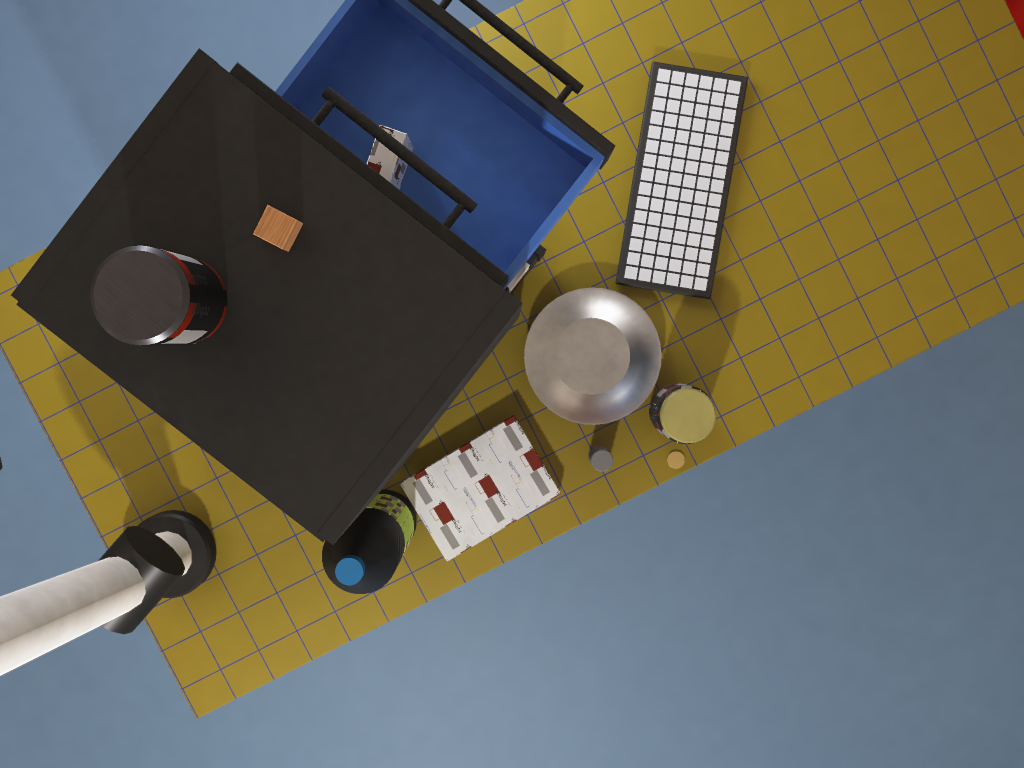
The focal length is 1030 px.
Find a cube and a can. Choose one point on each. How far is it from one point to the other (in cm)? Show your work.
Cube: at (278, 228), depth ≈ 84.3 cm
Can: at (157, 297), depth ≈ 76.3 cm
Gap across the image ≈ 9.5 cm
Depth gap = 84.3 - 76.3 = 8.0 cm
Straight-line distance = √(gap across the image² + depth gap²) = √(9.5² + 8.0²) = 12.4 cm
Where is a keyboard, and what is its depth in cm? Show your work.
Pixel: (681, 180)
Opposite edges: (663, 291), (700, 69)
Apparent span = √((700 - 663)² + (291 - 69)²) = 225 px
Actual span ≈ 30.2 cm
Depth = focal length · actual span / apparent span = 1030 · 30.2 / 225 = 138.2 cm
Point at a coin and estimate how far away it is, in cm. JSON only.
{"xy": [675, 459], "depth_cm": 141.6}
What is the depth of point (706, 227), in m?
1.388
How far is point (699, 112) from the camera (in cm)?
138.2
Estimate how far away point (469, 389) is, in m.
1.414
